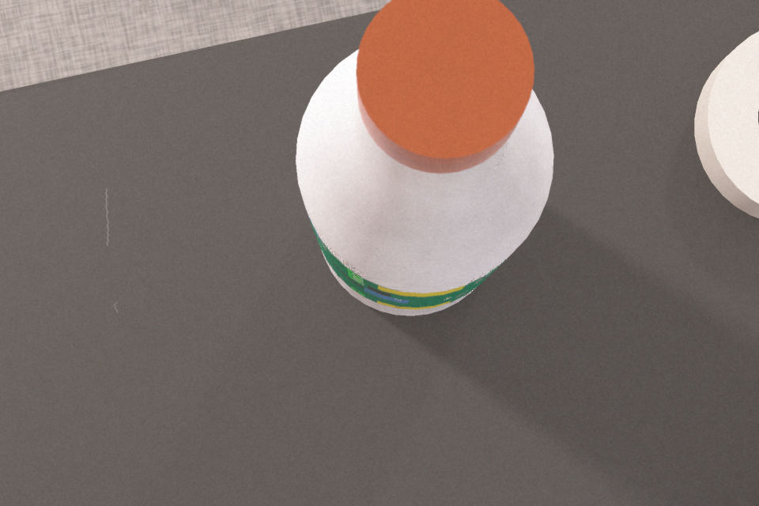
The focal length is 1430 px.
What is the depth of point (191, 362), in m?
0.466
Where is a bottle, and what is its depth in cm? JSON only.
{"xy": [426, 154], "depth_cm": 23.9}
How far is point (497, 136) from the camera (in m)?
0.239
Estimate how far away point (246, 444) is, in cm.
46.3
